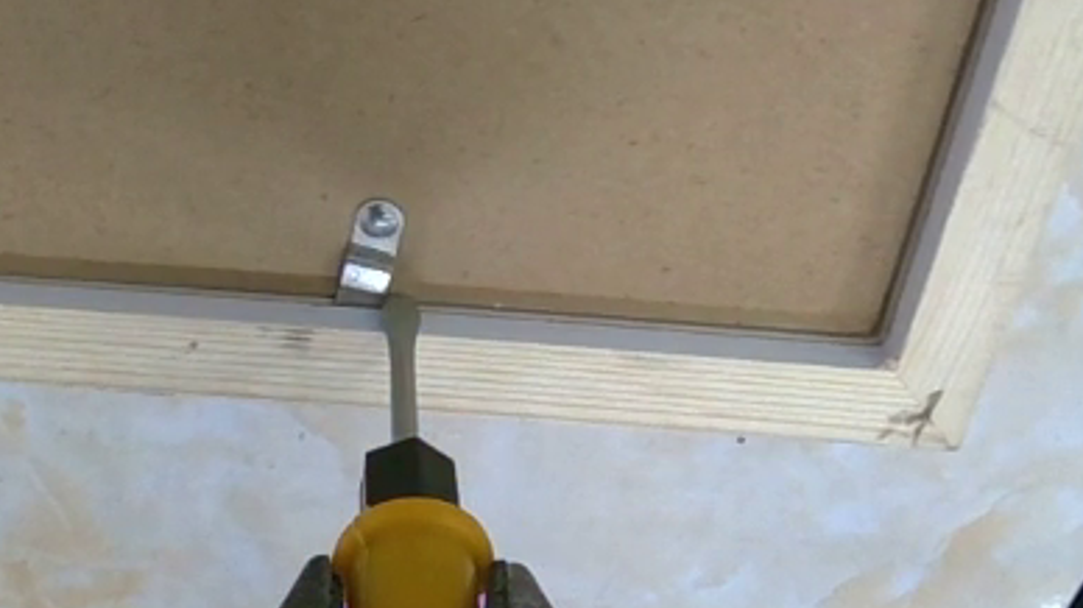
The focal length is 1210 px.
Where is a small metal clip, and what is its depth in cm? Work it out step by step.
Position in the image: (367, 269)
Edge pixels: (359, 306), (382, 200)
Apparent size = sqrt((382 - 359)**2 + (306 - 200)**2) = 108 px
Real size ~ 1.8 cm
Depth = focal length * real size / apparent size = 1210 * 1.8 / 108 = 20.2 cm
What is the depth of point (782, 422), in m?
0.201
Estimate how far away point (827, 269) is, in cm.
19.5
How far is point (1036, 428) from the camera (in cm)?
22.3
